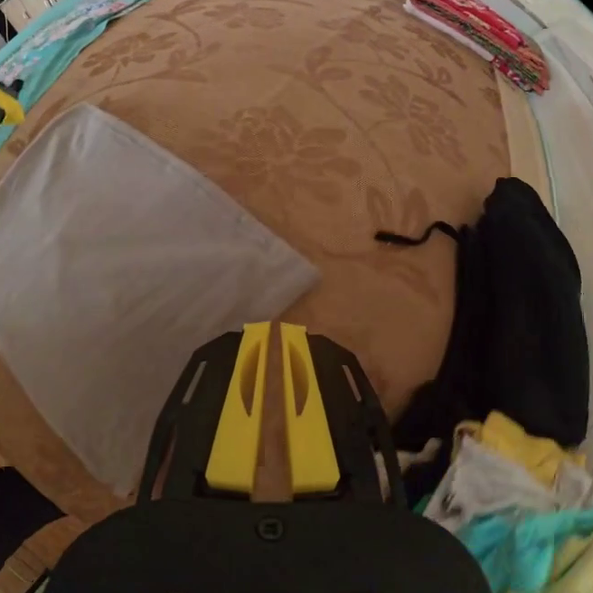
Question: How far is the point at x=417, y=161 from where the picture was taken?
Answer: 372 mm

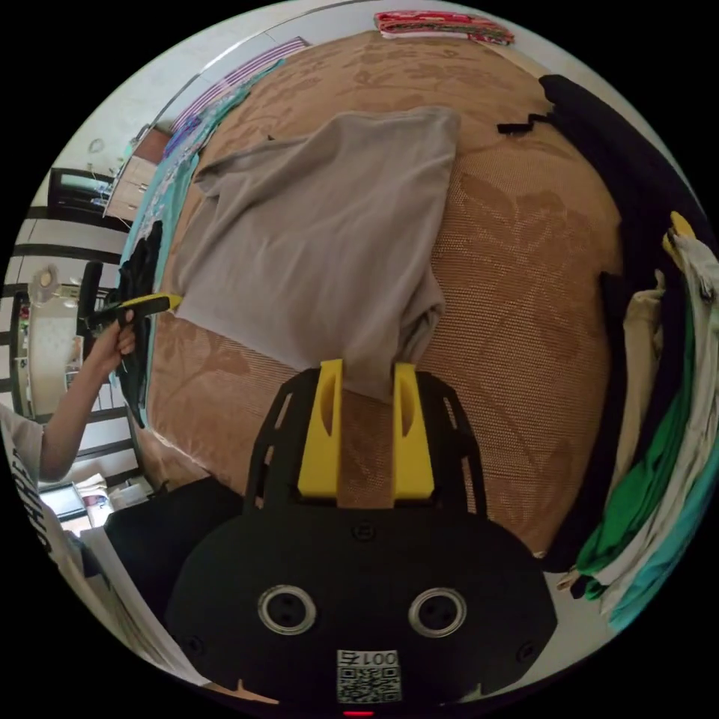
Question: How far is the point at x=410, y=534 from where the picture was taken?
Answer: 45 mm

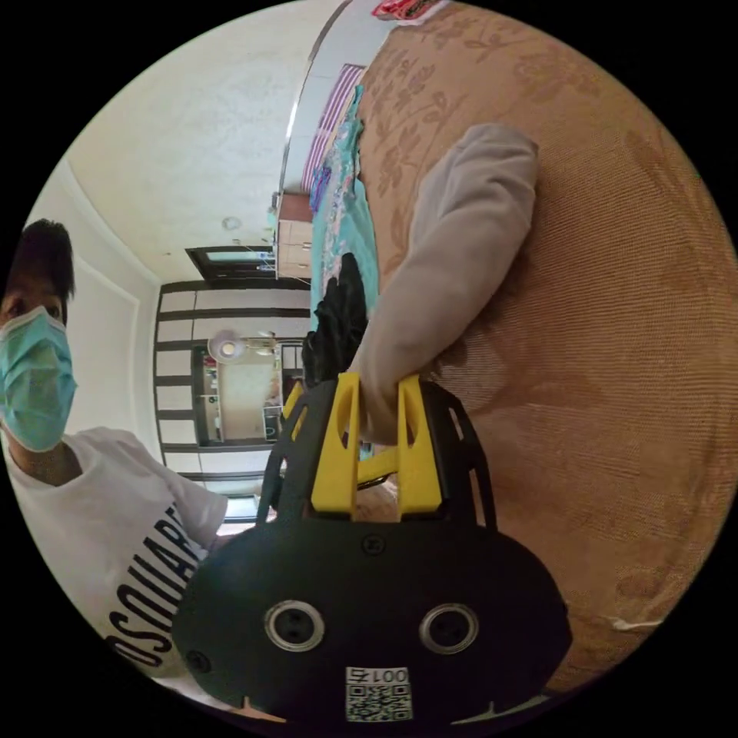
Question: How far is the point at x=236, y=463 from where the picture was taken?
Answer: 3626 mm

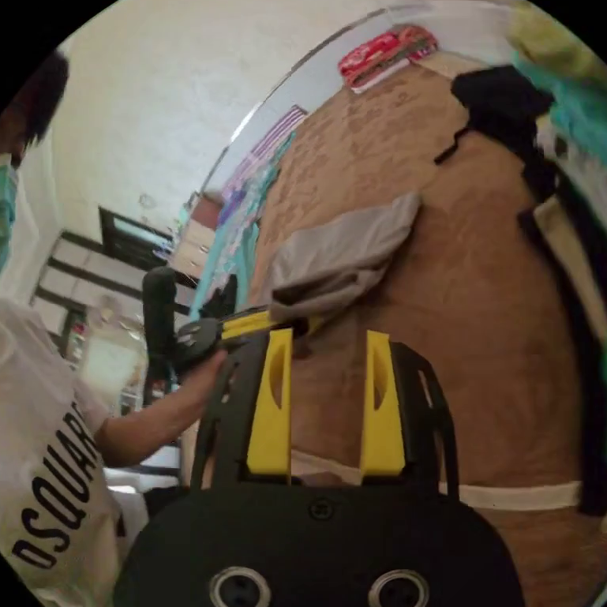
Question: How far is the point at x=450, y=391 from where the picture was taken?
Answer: 211 mm

